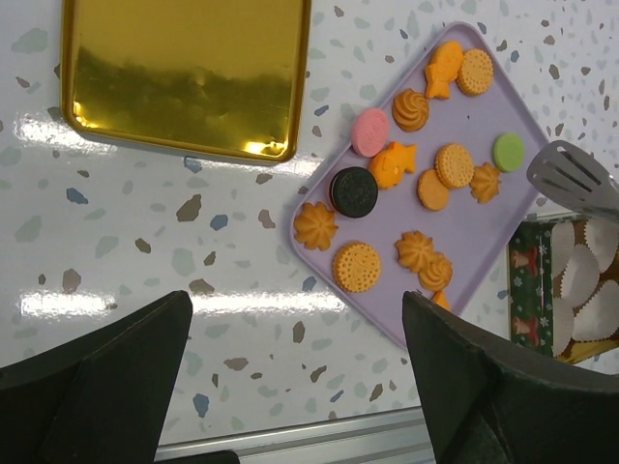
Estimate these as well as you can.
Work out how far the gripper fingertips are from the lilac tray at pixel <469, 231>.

The Euclidean distance from the gripper fingertips to the lilac tray at pixel <469, 231> is 32.6 cm.

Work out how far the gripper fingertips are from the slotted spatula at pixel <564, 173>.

The Euclidean distance from the gripper fingertips to the slotted spatula at pixel <564, 173> is 30.4 cm.

